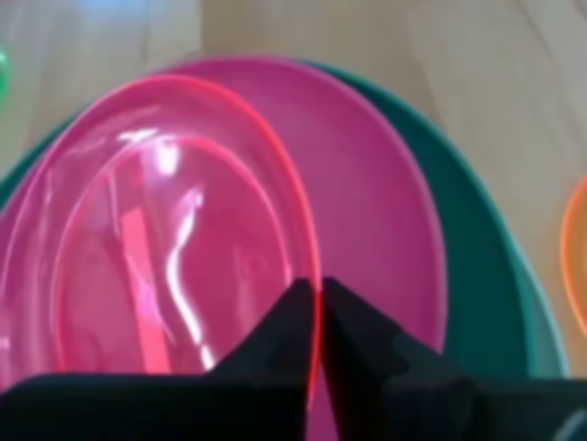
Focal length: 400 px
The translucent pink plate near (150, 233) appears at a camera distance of 0.156 m.
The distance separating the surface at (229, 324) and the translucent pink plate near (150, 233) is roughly 0.049 m.
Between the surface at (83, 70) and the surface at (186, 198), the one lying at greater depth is the surface at (83, 70).
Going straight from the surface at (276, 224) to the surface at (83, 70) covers 0.265 m.
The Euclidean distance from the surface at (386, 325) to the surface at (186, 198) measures 0.102 m.
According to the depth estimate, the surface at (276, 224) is 0.139 m from the camera.
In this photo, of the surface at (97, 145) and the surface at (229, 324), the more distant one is the surface at (97, 145).
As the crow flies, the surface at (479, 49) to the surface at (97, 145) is 0.223 m.
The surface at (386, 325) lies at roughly 0.076 m from the camera.
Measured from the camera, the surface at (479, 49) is 0.244 m away.
